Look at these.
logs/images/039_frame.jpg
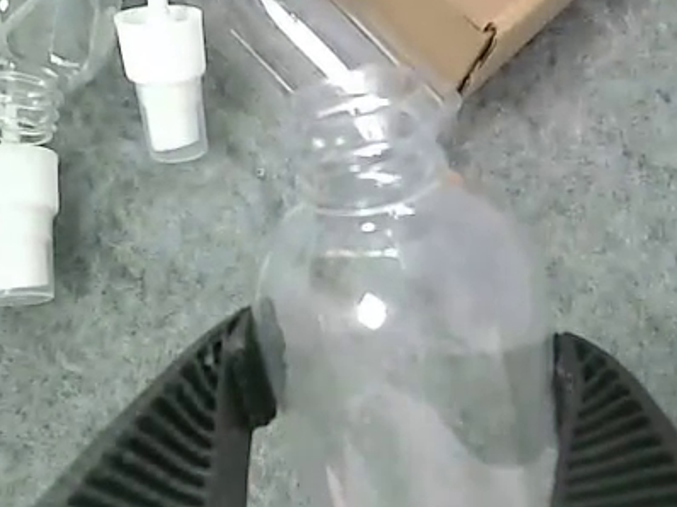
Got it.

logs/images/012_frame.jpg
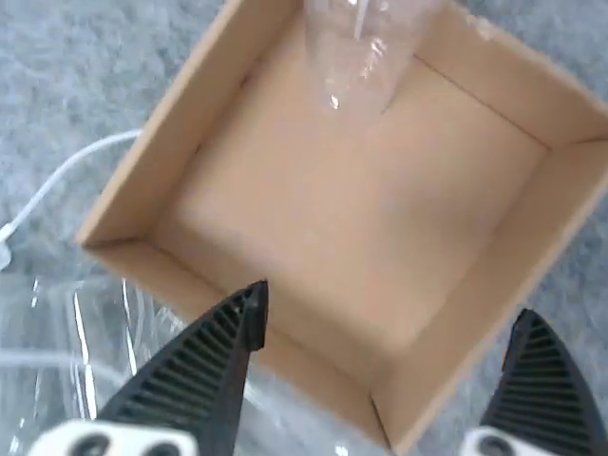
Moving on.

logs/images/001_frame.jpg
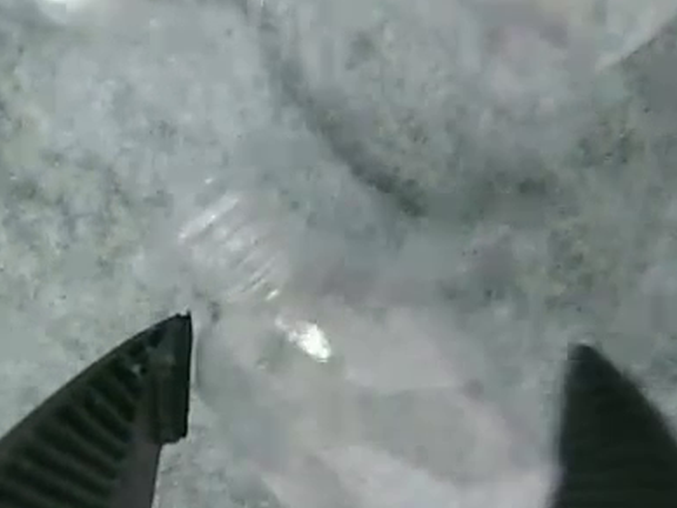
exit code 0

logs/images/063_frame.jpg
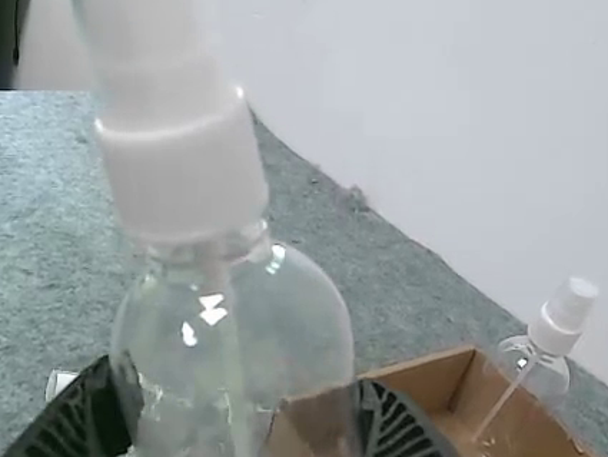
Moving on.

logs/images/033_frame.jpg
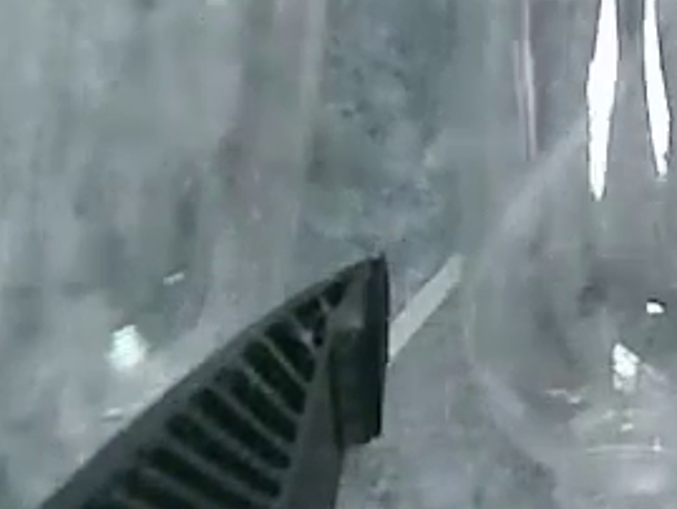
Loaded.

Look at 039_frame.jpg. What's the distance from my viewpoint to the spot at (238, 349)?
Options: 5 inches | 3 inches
5 inches
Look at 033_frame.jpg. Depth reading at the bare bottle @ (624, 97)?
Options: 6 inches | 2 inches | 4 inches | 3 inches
6 inches
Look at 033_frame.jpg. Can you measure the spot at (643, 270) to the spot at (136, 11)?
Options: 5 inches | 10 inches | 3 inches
3 inches
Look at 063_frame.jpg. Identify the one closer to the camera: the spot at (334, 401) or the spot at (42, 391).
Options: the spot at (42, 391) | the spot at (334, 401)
the spot at (334, 401)
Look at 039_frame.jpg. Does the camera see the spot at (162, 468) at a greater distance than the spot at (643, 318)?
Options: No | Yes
No
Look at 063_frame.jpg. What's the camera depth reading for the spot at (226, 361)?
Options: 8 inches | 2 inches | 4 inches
4 inches
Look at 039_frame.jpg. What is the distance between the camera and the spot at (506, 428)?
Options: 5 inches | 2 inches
5 inches
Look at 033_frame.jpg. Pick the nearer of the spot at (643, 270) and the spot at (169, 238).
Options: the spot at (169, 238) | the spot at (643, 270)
the spot at (643, 270)
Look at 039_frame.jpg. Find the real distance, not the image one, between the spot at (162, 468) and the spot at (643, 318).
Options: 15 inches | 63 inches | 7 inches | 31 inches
7 inches
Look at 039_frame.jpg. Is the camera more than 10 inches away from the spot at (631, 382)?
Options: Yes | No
No
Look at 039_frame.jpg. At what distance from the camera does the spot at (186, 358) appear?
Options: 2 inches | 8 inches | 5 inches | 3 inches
5 inches
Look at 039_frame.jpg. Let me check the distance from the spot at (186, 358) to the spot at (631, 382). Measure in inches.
3 inches
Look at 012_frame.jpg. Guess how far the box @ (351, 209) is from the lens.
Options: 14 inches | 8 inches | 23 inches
8 inches
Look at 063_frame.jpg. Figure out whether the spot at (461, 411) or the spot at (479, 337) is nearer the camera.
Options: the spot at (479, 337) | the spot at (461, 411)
the spot at (461, 411)
